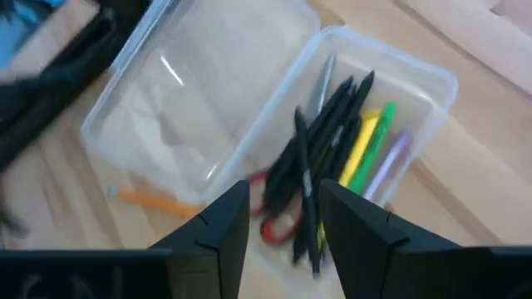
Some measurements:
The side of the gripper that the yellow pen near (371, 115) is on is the right.
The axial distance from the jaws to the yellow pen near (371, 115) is 14.2 cm.
